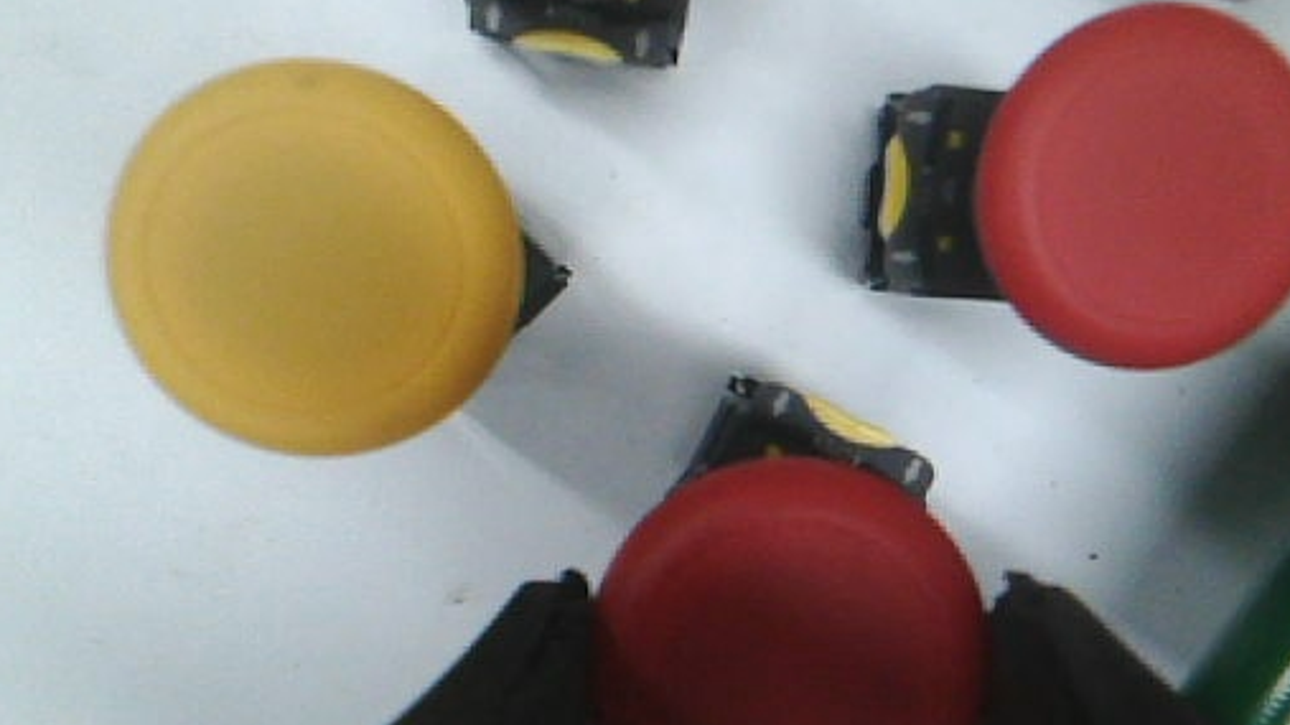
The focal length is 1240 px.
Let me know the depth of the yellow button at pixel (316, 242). 0.119 m
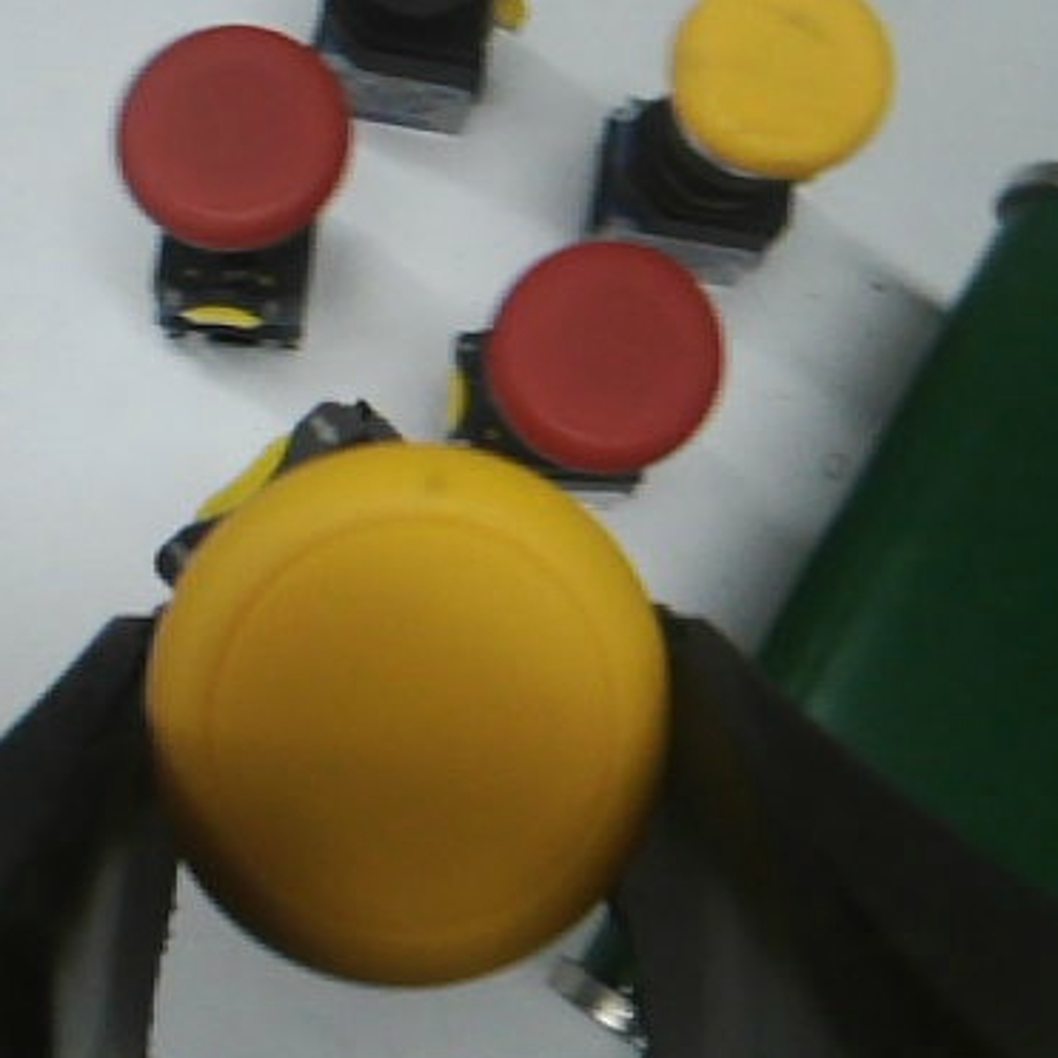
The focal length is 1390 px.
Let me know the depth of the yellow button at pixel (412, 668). 0.105 m
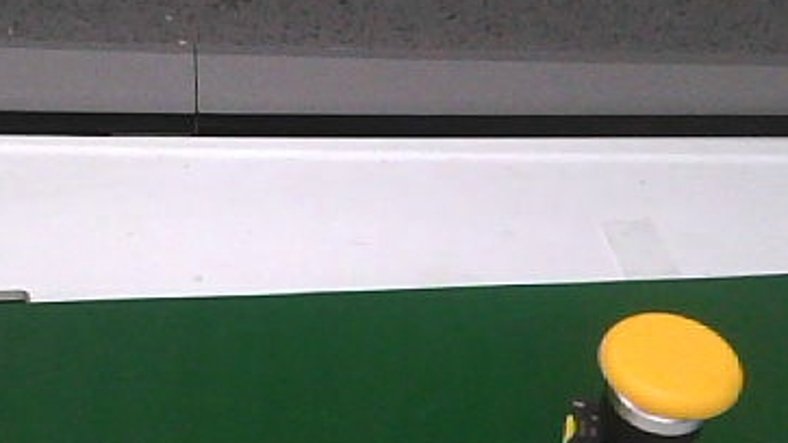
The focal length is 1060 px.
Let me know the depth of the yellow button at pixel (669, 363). 0.306 m
